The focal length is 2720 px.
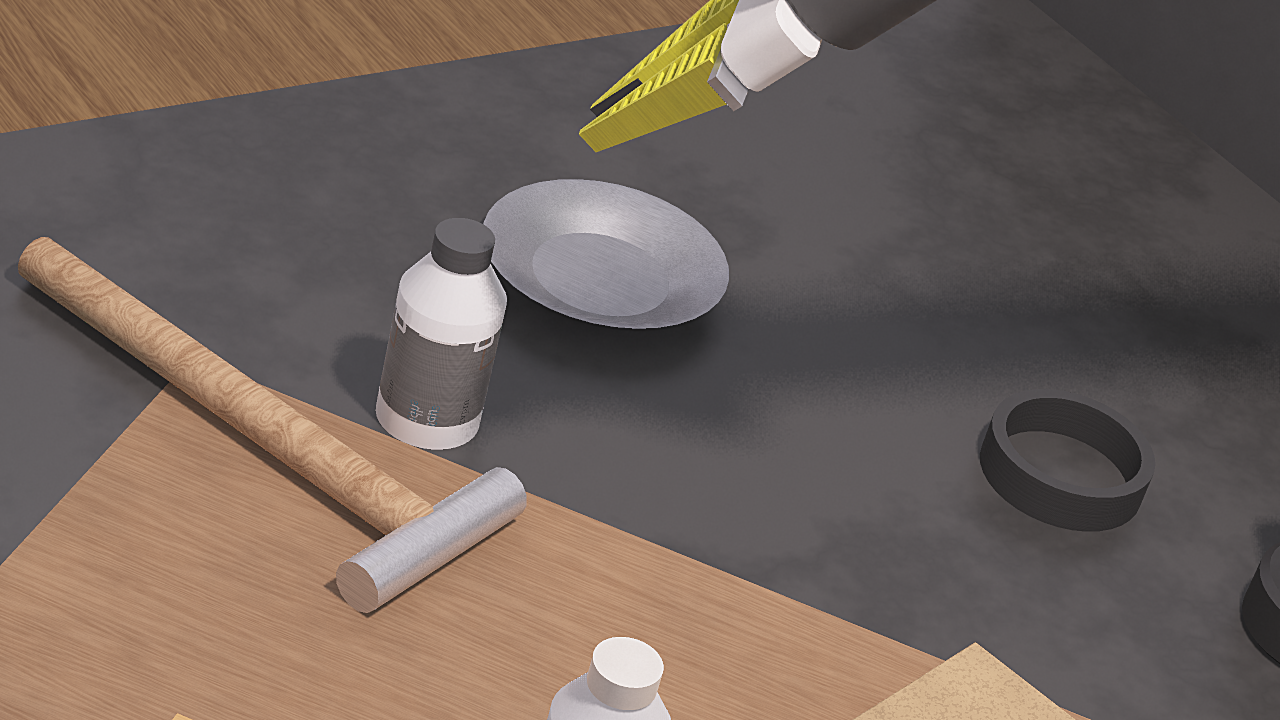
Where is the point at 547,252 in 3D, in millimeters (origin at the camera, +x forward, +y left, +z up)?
(1545, 52, 61)

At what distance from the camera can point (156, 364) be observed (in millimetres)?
1377

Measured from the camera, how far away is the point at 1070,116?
1805 mm

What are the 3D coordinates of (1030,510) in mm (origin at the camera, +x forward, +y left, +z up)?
(1449, -208, -80)

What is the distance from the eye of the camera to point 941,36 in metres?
1.856

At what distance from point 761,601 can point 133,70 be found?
1.912m

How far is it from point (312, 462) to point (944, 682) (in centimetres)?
32.5

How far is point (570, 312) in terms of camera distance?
1.479m

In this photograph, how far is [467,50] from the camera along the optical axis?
3.285 metres

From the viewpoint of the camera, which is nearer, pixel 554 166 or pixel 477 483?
pixel 477 483

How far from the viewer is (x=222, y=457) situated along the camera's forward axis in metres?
1.351

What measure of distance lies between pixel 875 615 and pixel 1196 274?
1.416 ft

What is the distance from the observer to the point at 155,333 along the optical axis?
4.523 ft

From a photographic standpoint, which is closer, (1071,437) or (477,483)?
(477,483)

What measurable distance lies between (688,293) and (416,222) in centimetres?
16.1

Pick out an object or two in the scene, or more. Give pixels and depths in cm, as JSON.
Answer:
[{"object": "hammer", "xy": [289, 437], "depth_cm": 134.0}]

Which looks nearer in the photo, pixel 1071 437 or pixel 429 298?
pixel 429 298

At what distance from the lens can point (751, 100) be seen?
68.29 inches
